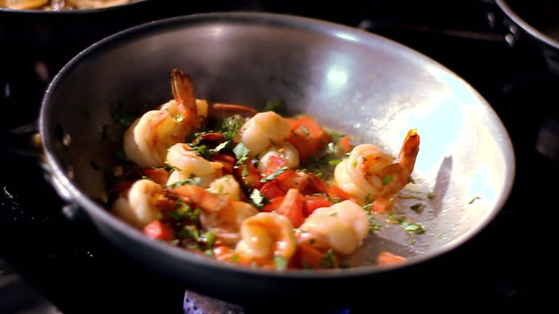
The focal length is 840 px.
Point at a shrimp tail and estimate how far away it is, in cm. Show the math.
Pixel: (185, 97)
Edge pixels: (175, 68), (195, 129)
Apparent size = sqrt((195 - 175)^2 + (129 - 68)^2) = 64 px
Actual size ≈ 3.7 cm
Distance from the camera = focal length * actual size / apparent size = 840 * 3.7 / 64 = 48.6 cm
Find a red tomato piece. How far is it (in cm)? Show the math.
Pixel: (293, 207)
Edge pixels: (290, 189), (296, 227)
Apparent size = sqrt((296 - 290)^2 + (227 - 189)^2) = 38 px
Actual size ≈ 2.0 cm
Distance from the camera = focal length * actual size / apparent size = 840 * 2.0 / 38 = 44.2 cm
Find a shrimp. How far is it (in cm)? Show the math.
Pixel: (164, 124)
Edge pixels: (134, 162), (193, 87)
Apparent size = sqrt((193 - 134)^2 + (162 - 87)^2) = 95 px
Actual size ≈ 5.4 cm
Distance from the camera = focal length * actual size / apparent size = 840 * 5.4 / 95 = 47.7 cm
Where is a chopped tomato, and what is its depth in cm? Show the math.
Pixel: (307, 137)
Edge pixels: (296, 119), (316, 152)
Apparent size = sqrt((316 - 296)^2 + (152 - 119)^2) = 39 px
Actual size ≈ 2.3 cm
Distance from the camera = focal length * actual size / apparent size = 840 * 2.3 / 39 = 49.5 cm
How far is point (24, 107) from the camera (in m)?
0.571
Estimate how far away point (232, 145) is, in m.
0.488
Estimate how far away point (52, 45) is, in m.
0.541
